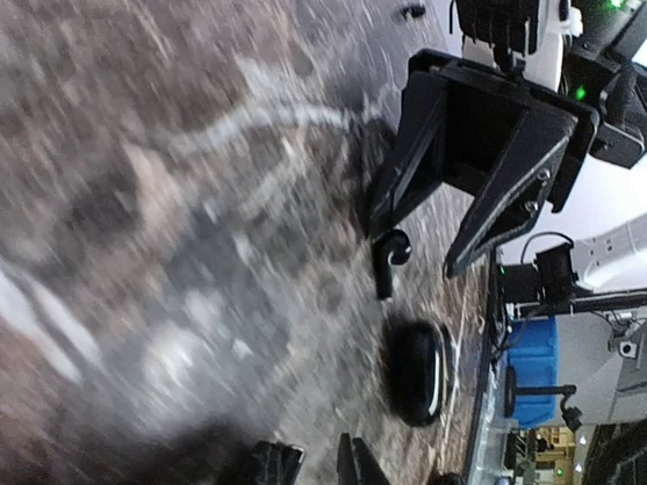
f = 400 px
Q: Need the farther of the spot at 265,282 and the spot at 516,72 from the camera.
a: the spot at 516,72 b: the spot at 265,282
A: a
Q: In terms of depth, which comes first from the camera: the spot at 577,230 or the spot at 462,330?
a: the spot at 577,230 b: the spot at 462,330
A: b
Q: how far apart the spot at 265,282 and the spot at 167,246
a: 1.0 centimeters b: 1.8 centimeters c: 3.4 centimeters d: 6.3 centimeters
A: c
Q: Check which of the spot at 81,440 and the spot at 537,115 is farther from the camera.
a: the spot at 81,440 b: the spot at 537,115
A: b
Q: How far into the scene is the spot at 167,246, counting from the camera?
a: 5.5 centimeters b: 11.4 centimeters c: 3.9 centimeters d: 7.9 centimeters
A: d
